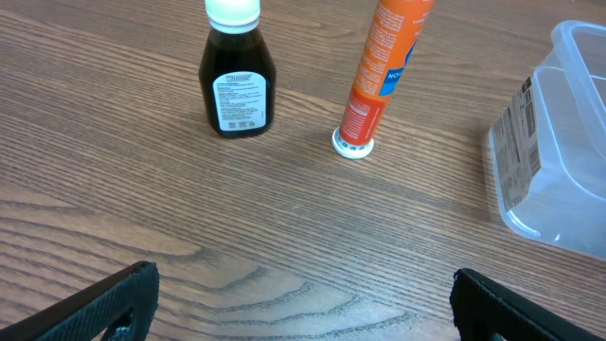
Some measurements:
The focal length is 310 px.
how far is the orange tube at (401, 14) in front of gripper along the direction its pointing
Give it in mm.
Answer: Still 101 mm.
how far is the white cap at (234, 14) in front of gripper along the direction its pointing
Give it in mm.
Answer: Still 116 mm.
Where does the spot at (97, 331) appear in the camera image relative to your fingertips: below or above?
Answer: The spot at (97, 331) appears below the fingertips in the camera image.
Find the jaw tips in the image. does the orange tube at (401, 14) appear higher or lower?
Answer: In the image, the orange tube at (401, 14) appears higher than the jaw tips.
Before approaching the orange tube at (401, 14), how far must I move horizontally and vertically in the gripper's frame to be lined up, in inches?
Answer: To center the orange tube at (401, 14) on the tool axis, the gripper moves 1.9 in to the right and 3.0 in up.
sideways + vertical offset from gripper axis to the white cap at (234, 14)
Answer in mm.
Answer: The in-plane displacement from the gripper axis to the white cap at (234, 14) amounts to 38 mm to the left and 76 mm up.
